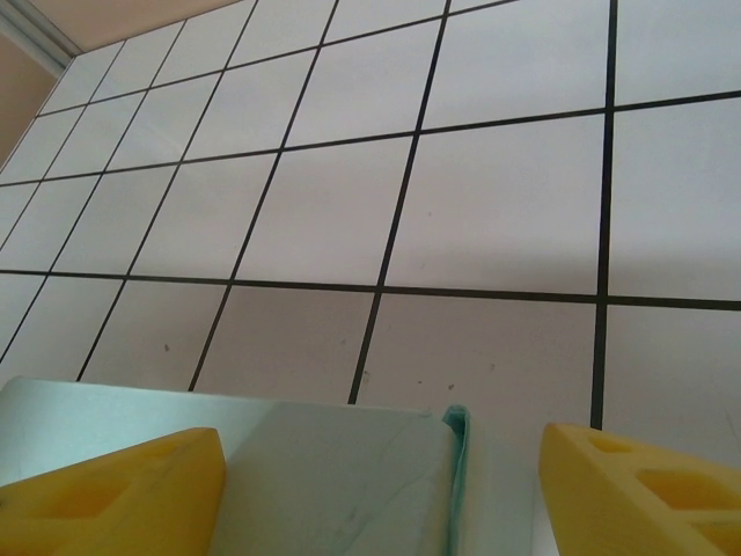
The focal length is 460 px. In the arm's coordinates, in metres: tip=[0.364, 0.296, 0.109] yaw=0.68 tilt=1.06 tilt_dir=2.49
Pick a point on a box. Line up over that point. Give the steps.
Box: pixel (336, 475)
Going straight down, the gripper lands at: (380, 451)
Offset right in the picture ≈ -0.006 m
Offset up in the picture ≈ -0.006 m
Picture right, in the arm's axes = (cos(yaw), sin(yaw)) = (cos(0.68), sin(0.68)) = (0.778, 0.629)
Picture up, in the arm's axes = (-sin(yaw), cos(yaw)) = (-0.629, 0.778)
Move = offset right × picture right + offset up × picture up = -0.006 × (0.778, 0.629) + (-0.006) × (-0.629, 0.778) = (-0.001, -0.008) m
Goal = tip + move = (0.364, 0.296) + (-0.001, -0.008) = (0.363, 0.288) m
Length of the move = √((-0.001)² + (-0.008)²) = 0.008 m
Lined up before moving (within 0.02 m)? 0.008 < 0.02, so yes
